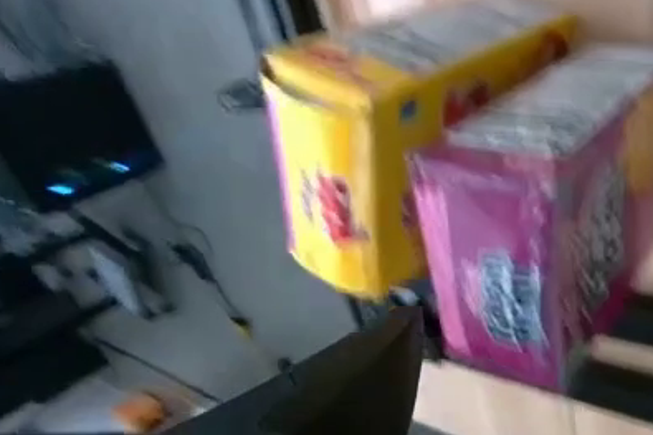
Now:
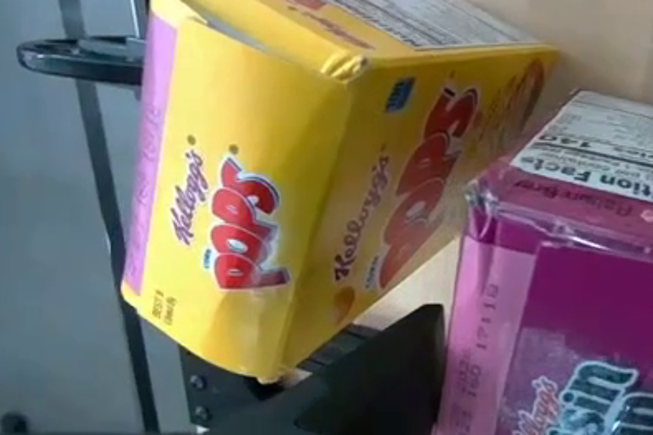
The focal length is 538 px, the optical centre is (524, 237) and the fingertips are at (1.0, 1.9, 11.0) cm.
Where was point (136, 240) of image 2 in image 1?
[289, 224]
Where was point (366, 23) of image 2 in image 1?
[384, 63]
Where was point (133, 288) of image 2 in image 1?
[295, 252]
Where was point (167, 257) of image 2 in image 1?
[305, 231]
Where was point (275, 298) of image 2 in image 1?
[365, 245]
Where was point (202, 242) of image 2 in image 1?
[318, 220]
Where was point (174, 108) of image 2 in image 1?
[286, 147]
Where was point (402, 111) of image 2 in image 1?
[415, 118]
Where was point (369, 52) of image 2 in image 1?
[375, 94]
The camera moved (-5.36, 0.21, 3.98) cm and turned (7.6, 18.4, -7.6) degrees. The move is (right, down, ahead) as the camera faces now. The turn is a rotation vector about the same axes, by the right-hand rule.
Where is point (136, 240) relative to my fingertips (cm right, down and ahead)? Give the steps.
Match in image 1: (289, 224)
Lens distortion: small
With the camera's turn undone = (289, 224) rotated by (-7.6, -18.4, 7.6) degrees = (39, 250)
Parallax in x = 39 - 136 = -97 px
Pixels from centre = 39 - 524 = -485 px
Depth = (focal length × move right - pixels from centre × move ahead) / parallax = (538 × (-5.36) - (-485) × 3.98) / (-97) = (-2883.68 - (-1930.3)) / (-97) = -953.38 / (-97) = 9.8 cm
Right of the camera ≈ -7.2 cm
Down from the camera ≈ 0.0 cm
From the fingertips = (right, down, depth) - fingertips = (-7.2, 0.0, 9.8) - (1.0, 1.9, 11.0) = (-8.2, -1.9, -1.2) cm
Would closing now pinch that exact spot? no
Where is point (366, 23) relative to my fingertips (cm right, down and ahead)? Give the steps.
Match in image 1: (384, 63)
Lens distortion: small
With the camera's turn undone = (384, 63) rotated by (-7.6, -18.4, 7.6) degrees = (209, 90)
Parallax in x = 209 - 366 = -157 px
Pixels from centre = 209 - 524 = -315 px
Depth = (focal length × move right - pixels from centre × move ahead) / parallax = (538 × (-5.36) - (-315) × 3.98) / (-157) = (-2883.68 - (-1253.7)) / (-157) = -1629.98 / (-157) = 10.4 cm
Right of the camera = (x - centre x) × depth / focal length = (366 - 524) × 10.4 / 538 = -3.1 cm
Down from the camera = (y - centre y) × depth / focal length = (23 - 237) × 10.4 / 538 = -4.1 cm
From the fingertips = (right, down, depth) - fingertips = (-3.1, -4.1, 10.4) - (1.0, 1.9, 11.0) = (-4.1, -6.0, -0.6) cm
Would closing now pinch that exact spot? no
